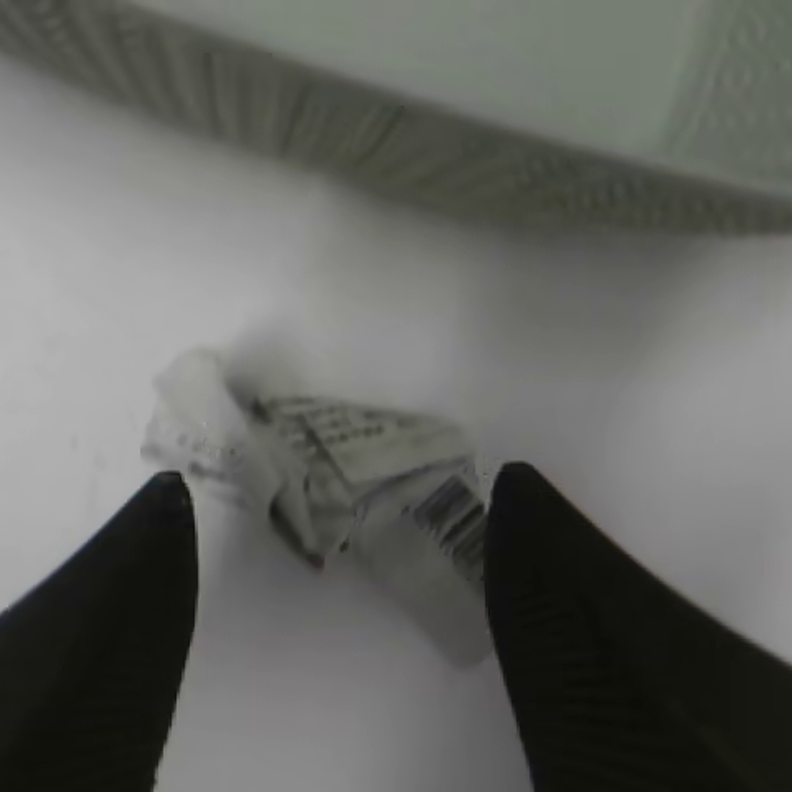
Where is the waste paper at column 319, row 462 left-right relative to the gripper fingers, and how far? Left 0.2 inches.
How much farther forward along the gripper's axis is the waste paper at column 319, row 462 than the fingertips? Roughly 1.3 inches.
